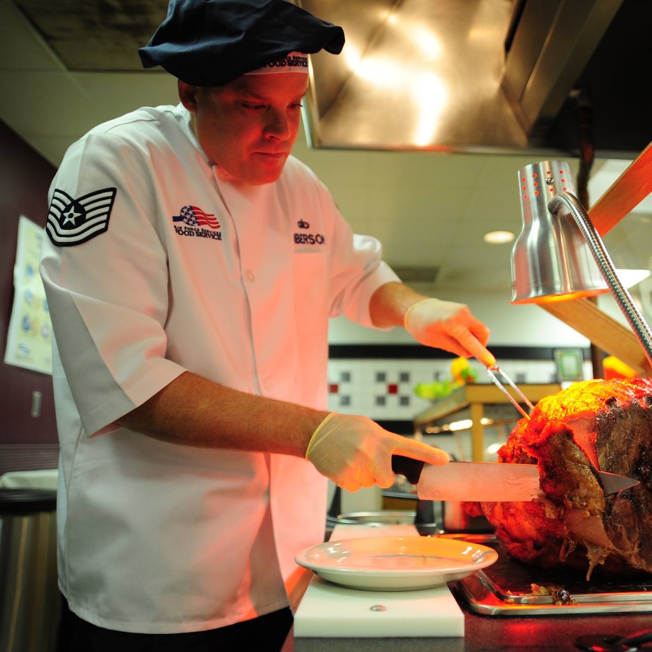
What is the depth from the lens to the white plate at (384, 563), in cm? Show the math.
Edges: (296, 560), (496, 560)
Real size across the line of sight ≈ 34.8 cm
Size in pixels = 496 − 296 = 200 px
Focal length ≈ 600 px
Distance = focal length × real size / size in pixels = 600 × 34.8 / 200 = 104.4 cm
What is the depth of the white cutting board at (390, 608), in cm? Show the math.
Edges: (294, 617), (464, 617)
Real size across the line of sight ≈ 22.6 cm
Size in pixels = 464 − 294 = 170 px
Distance = focal length × real size / size in pixels = 600 × 22.6 / 170 = 79.8 cm
